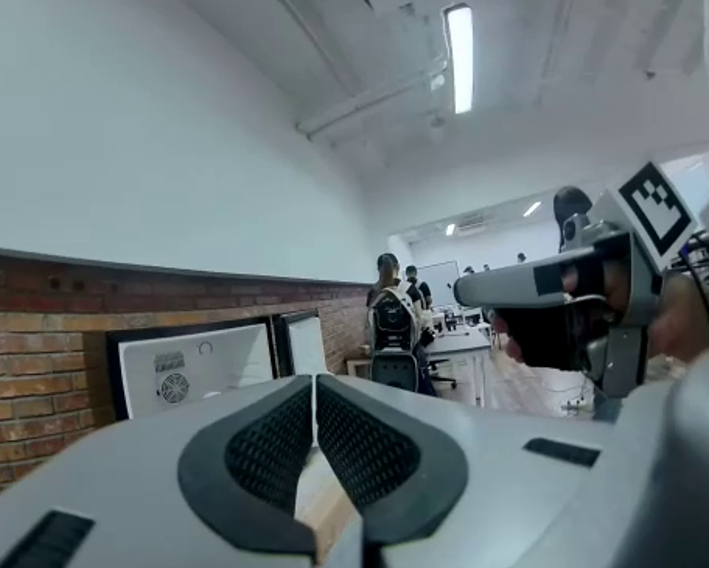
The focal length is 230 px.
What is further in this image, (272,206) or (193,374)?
(272,206)

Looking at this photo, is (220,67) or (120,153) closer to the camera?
(120,153)

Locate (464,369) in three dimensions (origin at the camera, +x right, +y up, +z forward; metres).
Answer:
(1.497, -1.153, 3.064)

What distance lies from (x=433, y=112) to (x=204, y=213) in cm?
247.9

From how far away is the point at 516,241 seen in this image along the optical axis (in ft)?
13.37

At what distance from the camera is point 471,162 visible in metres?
2.73

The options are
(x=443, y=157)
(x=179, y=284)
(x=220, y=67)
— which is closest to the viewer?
(x=179, y=284)

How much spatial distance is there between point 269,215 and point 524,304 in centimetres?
121.9

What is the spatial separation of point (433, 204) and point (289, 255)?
234.2 centimetres

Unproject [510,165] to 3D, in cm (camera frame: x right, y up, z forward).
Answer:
(202.4, 143.4, 258.2)

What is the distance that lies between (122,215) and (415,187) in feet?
10.30

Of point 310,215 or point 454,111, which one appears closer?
point 310,215

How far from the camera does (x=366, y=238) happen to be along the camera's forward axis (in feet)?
9.56

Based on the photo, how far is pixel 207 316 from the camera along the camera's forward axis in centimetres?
84.4

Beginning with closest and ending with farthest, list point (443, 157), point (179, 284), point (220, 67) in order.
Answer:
point (179, 284) → point (220, 67) → point (443, 157)

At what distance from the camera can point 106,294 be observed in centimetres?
48.0

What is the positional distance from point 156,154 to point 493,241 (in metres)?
4.97

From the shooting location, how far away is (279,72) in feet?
4.53

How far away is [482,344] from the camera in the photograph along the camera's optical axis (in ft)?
5.50

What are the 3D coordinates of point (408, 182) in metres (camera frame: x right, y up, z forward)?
(0.751, 1.346, 3.025)

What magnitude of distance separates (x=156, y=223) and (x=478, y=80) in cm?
315.4

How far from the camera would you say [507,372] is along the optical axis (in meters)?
2.66

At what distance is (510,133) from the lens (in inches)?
99.01
